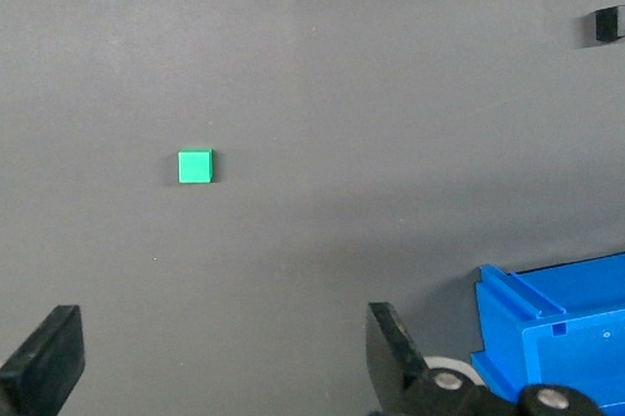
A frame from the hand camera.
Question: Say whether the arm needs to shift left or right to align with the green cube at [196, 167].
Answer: left

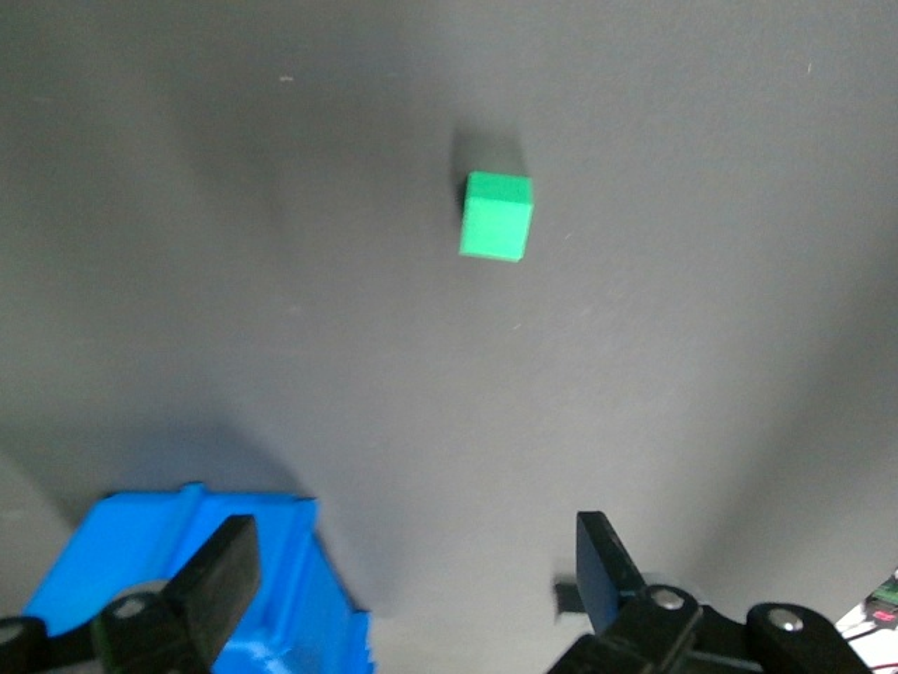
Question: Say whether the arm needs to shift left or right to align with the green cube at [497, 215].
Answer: right

